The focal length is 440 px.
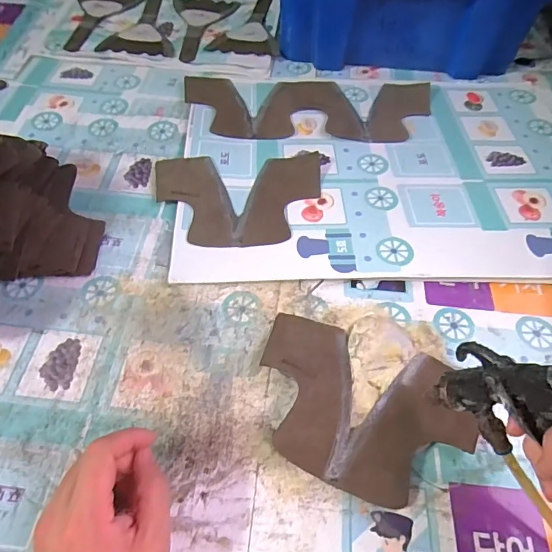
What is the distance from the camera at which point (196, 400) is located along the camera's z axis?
39.3 centimetres

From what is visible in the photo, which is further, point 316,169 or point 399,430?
point 316,169

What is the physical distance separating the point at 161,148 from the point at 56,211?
0.16 meters

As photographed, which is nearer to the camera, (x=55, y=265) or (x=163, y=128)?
(x=55, y=265)

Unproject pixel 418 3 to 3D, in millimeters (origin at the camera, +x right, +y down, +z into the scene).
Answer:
(207, -397, 639)

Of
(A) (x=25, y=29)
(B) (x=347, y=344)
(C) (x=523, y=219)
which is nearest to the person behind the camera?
(B) (x=347, y=344)

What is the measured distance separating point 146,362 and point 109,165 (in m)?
0.29

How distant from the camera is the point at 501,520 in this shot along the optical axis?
1.137ft

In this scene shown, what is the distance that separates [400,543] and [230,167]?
0.44 meters

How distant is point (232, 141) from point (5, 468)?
1.435 feet

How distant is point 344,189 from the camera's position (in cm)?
53.9

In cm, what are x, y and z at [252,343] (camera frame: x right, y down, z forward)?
(-2.3, 6.6, 42.6)

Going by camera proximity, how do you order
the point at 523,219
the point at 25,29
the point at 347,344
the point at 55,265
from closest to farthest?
the point at 347,344, the point at 55,265, the point at 523,219, the point at 25,29

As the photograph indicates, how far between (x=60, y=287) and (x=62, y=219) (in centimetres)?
8.4

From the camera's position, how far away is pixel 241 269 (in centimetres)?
47.3

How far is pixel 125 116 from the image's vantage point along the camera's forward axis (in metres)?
0.63

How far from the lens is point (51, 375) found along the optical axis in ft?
1.32

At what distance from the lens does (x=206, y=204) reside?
517 millimetres

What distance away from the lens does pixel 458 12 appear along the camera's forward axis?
25.21 inches

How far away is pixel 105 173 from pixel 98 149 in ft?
0.16

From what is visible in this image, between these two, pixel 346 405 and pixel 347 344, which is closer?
pixel 346 405

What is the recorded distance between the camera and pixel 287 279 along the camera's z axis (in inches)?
18.51

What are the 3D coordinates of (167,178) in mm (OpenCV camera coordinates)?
(-134, -121, 542)
